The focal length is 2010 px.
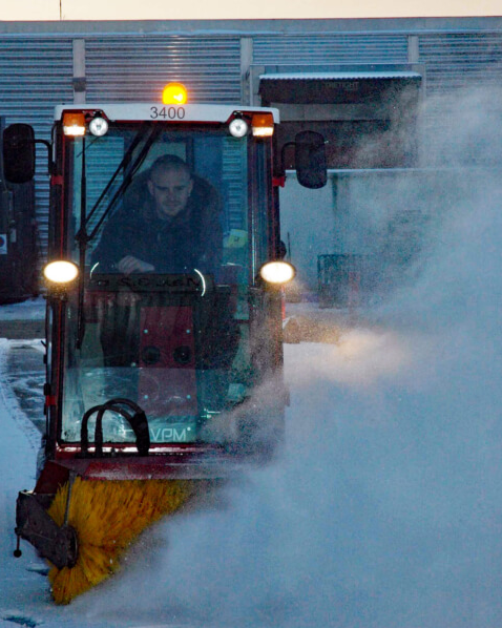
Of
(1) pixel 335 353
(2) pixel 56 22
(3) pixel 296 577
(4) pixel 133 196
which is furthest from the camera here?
(2) pixel 56 22

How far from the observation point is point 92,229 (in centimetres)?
937

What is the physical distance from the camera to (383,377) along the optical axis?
10176 millimetres

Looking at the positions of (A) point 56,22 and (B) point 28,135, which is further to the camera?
(A) point 56,22

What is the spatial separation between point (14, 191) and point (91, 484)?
33.5 m

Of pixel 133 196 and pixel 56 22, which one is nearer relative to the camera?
pixel 133 196

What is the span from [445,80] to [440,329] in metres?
43.0

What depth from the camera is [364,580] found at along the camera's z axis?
7.70 m

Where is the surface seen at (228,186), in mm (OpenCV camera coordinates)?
(-109, -615, 9683)

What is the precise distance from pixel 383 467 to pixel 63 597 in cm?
151

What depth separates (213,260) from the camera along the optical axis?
31.3 feet

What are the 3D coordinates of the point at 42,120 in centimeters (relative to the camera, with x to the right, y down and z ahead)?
(-530, -492, 5105)

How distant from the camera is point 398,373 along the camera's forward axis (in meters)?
9.96

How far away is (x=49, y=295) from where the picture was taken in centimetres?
951

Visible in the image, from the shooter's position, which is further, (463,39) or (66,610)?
(463,39)

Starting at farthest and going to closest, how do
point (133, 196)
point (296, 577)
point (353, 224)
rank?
point (353, 224) > point (133, 196) > point (296, 577)

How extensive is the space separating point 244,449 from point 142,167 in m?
1.42

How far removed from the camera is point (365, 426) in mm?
9263

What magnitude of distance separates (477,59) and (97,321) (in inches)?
1716

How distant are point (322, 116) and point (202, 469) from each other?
1521 inches

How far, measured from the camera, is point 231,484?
8701mm

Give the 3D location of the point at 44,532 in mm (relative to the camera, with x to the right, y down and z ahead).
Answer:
(-844, 896, 8232)

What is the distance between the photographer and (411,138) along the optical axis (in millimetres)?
46822
